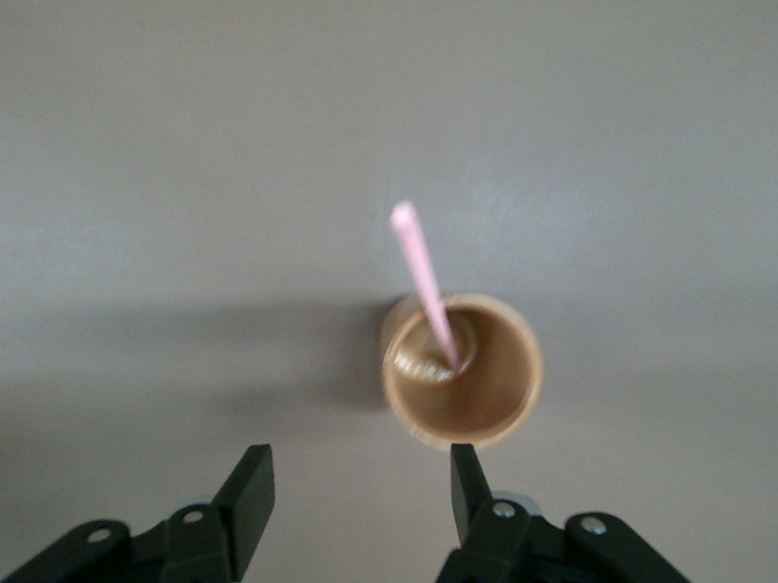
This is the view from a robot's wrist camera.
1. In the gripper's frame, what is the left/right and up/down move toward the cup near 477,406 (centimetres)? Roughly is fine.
6 centimetres right, then 2 centimetres down
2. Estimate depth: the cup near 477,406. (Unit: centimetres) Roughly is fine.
29 centimetres
